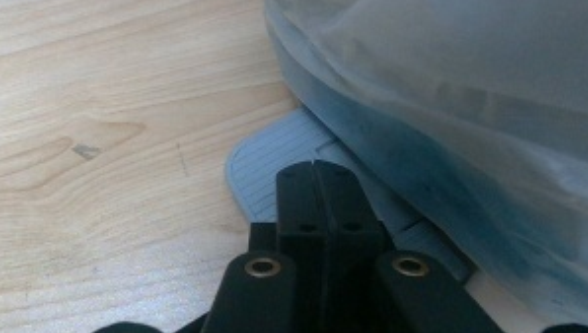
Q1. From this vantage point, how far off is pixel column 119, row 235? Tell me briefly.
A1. Close to 127 millimeters.

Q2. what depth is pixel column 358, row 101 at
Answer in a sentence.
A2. I'd estimate 108 millimeters.

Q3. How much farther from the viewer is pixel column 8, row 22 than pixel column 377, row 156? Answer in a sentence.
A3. Pixel column 8, row 22 is 79 millimeters farther back.

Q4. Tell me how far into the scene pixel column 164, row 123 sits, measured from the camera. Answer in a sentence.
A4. I'd say 155 millimeters.

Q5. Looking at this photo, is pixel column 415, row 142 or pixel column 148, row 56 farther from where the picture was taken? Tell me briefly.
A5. Pixel column 148, row 56, I'd say.

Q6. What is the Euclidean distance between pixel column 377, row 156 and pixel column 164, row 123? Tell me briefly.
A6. Close to 81 millimeters.

